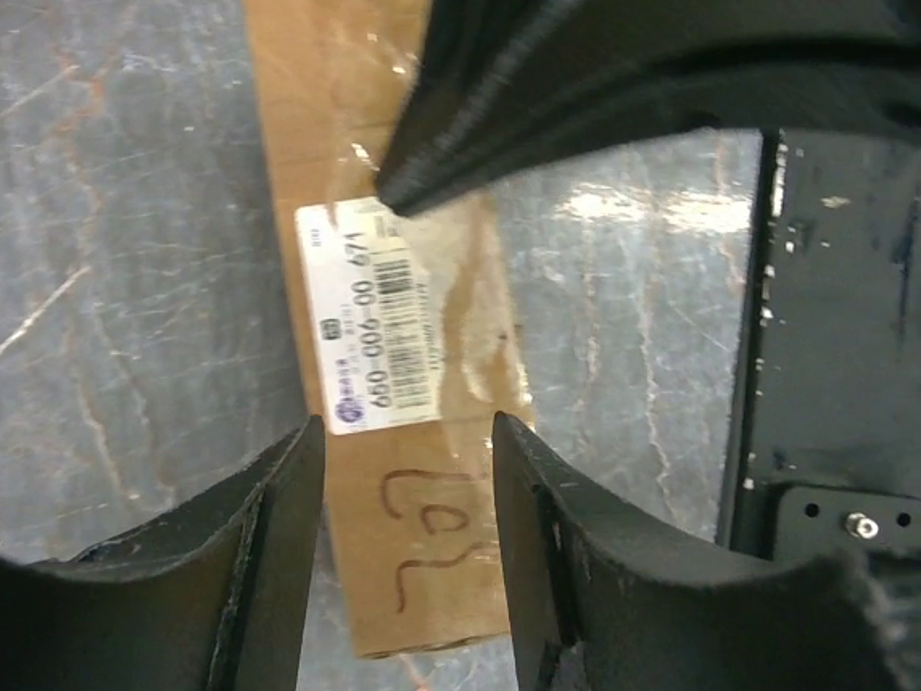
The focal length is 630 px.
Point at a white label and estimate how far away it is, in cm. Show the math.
Pixel: (379, 351)
Opposite edges: (355, 199), (390, 425)
Size in pixels = sqrt((390 - 355)^2 + (425 - 199)^2) = 229 px
Actual size: about 7.4 cm
Distance from the camera = focal length * actual size / size in pixels = 630 * 7.4 / 229 = 20.4 cm
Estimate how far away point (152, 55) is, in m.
0.276
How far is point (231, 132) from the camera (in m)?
0.277
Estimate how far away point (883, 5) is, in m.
0.064
